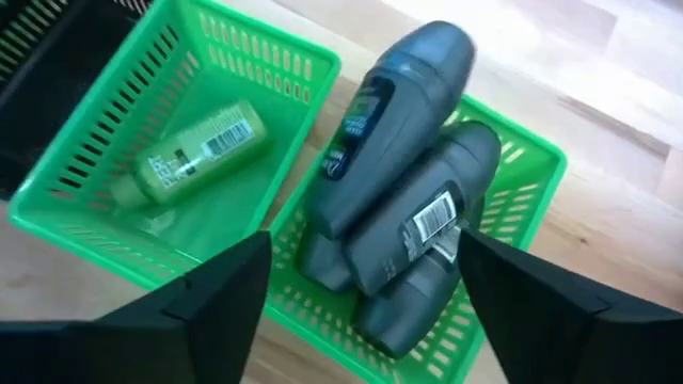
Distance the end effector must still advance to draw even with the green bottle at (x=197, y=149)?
10.6 centimeters
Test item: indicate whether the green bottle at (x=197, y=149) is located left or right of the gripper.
Left
